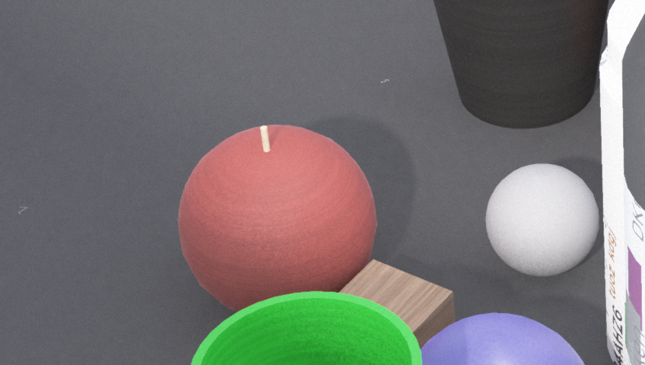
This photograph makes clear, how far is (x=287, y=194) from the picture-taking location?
79.0 cm

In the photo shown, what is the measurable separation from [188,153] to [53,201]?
60 mm

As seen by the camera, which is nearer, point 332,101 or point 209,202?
point 209,202

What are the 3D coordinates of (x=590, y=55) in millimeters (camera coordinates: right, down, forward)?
(110, -52, 897)

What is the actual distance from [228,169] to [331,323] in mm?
126

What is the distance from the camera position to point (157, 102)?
3.123 feet

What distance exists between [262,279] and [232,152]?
4.9 cm

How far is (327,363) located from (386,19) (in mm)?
316

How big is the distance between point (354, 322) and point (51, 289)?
0.210 metres

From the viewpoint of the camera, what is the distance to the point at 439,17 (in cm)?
89.8

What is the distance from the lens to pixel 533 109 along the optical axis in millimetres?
902

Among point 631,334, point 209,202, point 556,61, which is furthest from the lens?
point 556,61

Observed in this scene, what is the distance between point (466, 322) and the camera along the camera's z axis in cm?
72.7

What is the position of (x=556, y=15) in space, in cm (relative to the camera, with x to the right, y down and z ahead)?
(9.3, -6.6, 86.6)

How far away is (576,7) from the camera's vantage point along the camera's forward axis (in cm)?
86.9

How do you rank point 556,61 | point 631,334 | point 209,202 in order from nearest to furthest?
point 631,334 → point 209,202 → point 556,61

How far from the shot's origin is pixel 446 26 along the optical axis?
35.16 inches

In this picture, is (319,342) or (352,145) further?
(352,145)

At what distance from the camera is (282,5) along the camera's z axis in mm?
1002

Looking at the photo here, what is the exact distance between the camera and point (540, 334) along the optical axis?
0.720 meters

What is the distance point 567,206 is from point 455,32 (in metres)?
0.111

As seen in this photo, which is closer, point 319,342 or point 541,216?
point 319,342

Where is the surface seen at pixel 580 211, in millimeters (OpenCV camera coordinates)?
(96, 11, 813)
